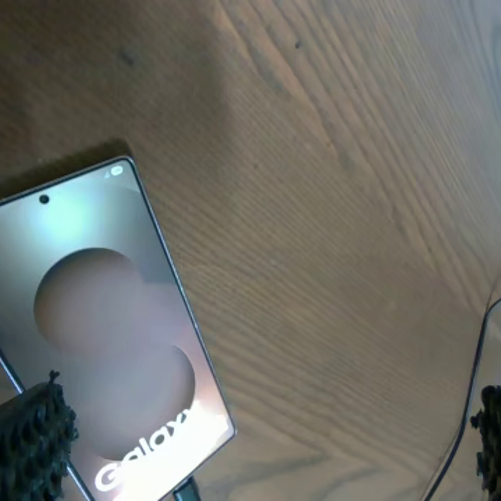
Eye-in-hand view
1. Is the phone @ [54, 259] on the gripper's right or left side?
Left.
2. Compute the depth of the phone in camera coordinates.
172 millimeters.
